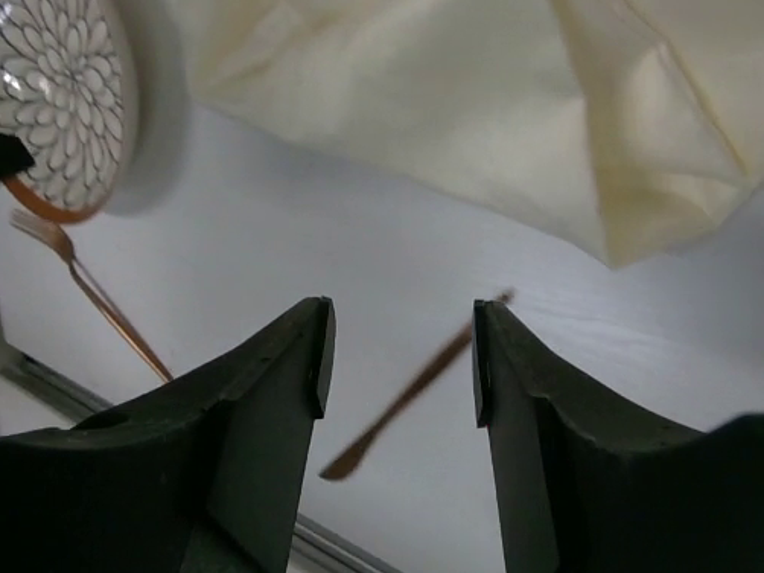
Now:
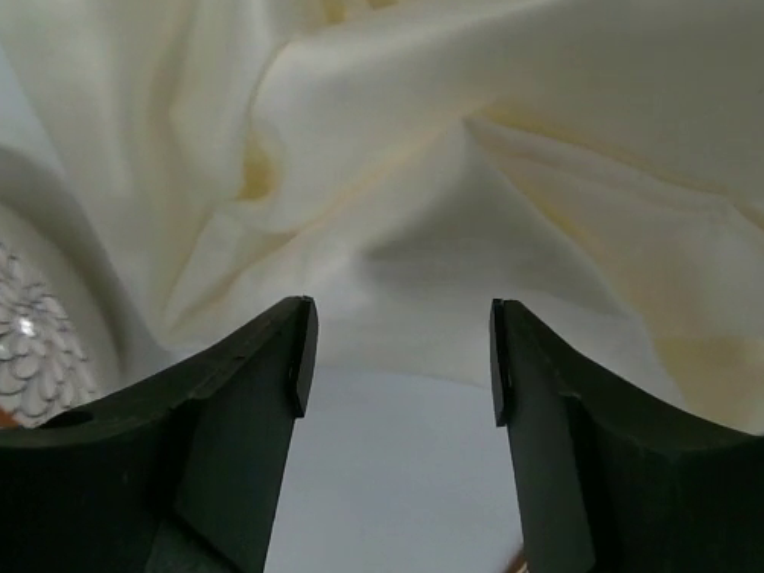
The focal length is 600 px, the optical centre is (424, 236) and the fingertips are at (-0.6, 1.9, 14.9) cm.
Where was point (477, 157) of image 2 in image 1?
out of view
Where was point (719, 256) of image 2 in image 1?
[648, 91]
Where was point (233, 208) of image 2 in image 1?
out of view
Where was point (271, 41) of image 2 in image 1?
out of view
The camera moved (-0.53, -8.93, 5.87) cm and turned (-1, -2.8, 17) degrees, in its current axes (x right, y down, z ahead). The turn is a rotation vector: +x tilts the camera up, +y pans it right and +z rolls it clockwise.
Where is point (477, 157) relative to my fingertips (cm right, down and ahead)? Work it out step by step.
Match in image 1: out of view, so can't triangulate
Depth by eye ≈ 13.9 cm
Right of the camera = (x - centre x) × depth / focal length = (477 - 424) × 13.9 / 600 = 1.2 cm
Down from the camera = (y - centre y) × depth / focal length = (157 - 236) × 13.9 / 600 = -1.8 cm
From the fingertips = (right, down, depth) - fingertips = (1.2, -1.8, 13.9) - (-0.6, 1.9, 14.9) = (1.8, -3.7, -1.0) cm
Would the fingertips close on that exact spot? no
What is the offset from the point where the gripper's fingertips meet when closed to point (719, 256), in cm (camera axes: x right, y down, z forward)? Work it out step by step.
Match in image 1: (648, 91)
Lens distortion: small
Without the rotation = (648, 91) rotated by (1, 2.8, -17) degrees = (627, 12)
Disparity in y = 12 - 256 = -244 px
Pixels from centre = 12 - 236 = -224 px
Depth = (focal length × move down - pixels from centre × move ahead) / disparity = (600 × (-8.93) - (-224) × 5.87) / (-244) = (-5358 - (-1314.88)) / (-244) = -4043.12 / (-244) = 16.6 cm
Right of the camera = (x - centre x) × depth / focal length = (719 - 424) × 16.6 / 600 = 8.2 cm
Down from the camera = (y - centre y) × depth / focal length = (256 - 236) × 16.6 / 600 = 0.6 cm
From the fingertips = (right, down, depth) - fingertips = (8.2, 0.6, 16.6) - (-0.6, 1.9, 14.9) = (8.8, -1.3, 1.7) cm
Would the fingertips close on that exact spot? no
